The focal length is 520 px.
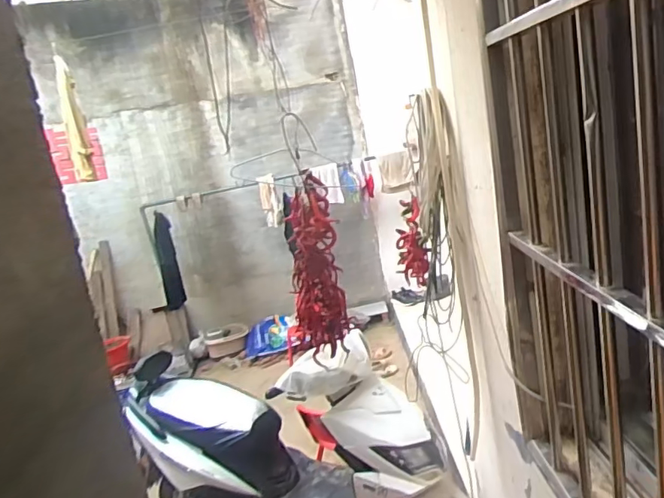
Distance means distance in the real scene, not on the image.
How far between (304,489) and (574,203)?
80.72 inches

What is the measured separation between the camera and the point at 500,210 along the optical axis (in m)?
1.049

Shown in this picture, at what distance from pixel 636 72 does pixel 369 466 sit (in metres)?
1.749

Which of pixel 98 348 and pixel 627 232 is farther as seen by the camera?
pixel 98 348

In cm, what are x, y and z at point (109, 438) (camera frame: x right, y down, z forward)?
(-51.1, 44.6, 138.8)

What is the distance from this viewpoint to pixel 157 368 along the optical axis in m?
2.680

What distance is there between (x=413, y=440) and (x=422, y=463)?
109mm

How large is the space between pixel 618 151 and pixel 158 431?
7.481 ft

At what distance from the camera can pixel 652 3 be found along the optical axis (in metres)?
0.478

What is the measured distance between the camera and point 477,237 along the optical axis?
1.289m

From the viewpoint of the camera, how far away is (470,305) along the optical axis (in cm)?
143.5

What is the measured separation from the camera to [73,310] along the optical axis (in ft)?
4.403

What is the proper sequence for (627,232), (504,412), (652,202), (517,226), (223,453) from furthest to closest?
(223,453), (504,412), (517,226), (627,232), (652,202)

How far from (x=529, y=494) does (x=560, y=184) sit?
838mm

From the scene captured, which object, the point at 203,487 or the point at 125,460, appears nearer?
the point at 125,460

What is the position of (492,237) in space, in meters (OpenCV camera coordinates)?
(0.380, -0.028, 1.169)

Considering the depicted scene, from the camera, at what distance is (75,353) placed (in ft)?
4.448

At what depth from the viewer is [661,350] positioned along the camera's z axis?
1.896 ft

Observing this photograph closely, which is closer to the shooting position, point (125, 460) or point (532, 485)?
point (532, 485)

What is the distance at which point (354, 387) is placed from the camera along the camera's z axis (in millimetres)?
2127

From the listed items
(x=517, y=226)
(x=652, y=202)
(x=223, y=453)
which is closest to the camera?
(x=652, y=202)

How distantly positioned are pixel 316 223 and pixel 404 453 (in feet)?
3.416

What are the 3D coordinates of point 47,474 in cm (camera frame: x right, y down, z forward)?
(-56.3, 45.6, 121.9)
